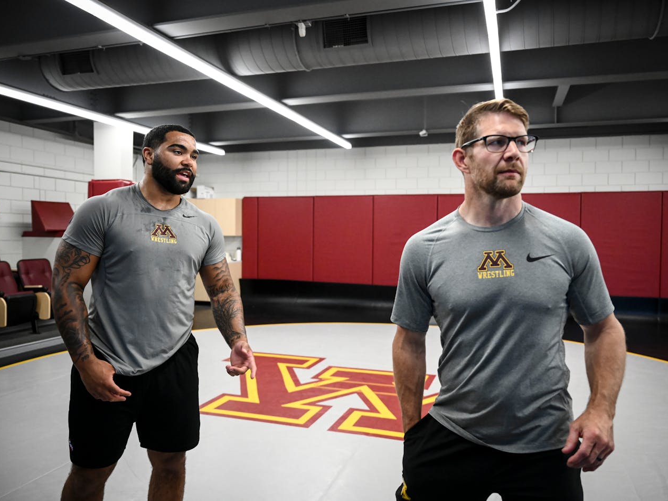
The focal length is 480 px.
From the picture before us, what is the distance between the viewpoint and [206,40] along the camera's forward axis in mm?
5022

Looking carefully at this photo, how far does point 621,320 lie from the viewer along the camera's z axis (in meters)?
8.04

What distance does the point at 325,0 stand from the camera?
12.0 feet

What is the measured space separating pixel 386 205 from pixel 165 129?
24.7 feet

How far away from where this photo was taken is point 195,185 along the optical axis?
1121 centimetres

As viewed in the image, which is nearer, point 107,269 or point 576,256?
point 576,256

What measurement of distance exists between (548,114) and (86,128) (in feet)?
27.0

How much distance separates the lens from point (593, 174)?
28.0 ft

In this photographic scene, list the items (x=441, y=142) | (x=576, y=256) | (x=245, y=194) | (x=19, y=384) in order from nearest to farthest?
(x=576, y=256)
(x=19, y=384)
(x=441, y=142)
(x=245, y=194)

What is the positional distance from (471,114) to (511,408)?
849 mm

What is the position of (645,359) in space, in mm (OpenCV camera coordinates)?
(3492, 1219, 5336)

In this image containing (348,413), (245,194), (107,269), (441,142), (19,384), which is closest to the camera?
(107,269)

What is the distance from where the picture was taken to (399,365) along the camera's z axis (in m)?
1.52

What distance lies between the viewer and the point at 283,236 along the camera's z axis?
10.1 m

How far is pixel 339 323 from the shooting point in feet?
24.9

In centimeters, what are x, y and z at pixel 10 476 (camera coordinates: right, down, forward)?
(-177, 124, 269)

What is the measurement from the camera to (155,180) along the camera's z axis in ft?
6.61

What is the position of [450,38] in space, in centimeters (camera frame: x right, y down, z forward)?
(103, -187, 424)

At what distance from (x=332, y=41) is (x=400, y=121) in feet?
12.9

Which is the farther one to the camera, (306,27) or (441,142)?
(441,142)

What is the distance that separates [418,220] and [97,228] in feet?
25.5

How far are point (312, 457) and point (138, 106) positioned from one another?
6.00 m

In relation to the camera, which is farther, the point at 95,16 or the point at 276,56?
the point at 276,56
